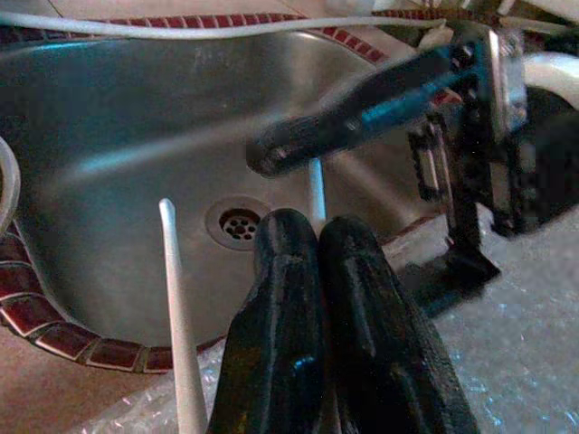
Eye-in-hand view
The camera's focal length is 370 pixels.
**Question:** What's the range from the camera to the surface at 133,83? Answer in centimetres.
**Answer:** The camera is 37.8 centimetres from the surface at 133,83.

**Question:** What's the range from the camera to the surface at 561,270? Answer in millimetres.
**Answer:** 211 millimetres.

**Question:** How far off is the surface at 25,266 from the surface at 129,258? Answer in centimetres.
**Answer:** About 18.5 centimetres, straight-line.

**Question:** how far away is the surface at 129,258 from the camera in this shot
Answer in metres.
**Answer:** Estimated at 0.355 metres.

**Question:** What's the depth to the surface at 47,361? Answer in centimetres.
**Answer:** Roughly 14.1 centimetres from the viewpoint.

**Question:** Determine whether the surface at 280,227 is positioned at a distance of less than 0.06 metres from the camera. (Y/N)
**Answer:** N

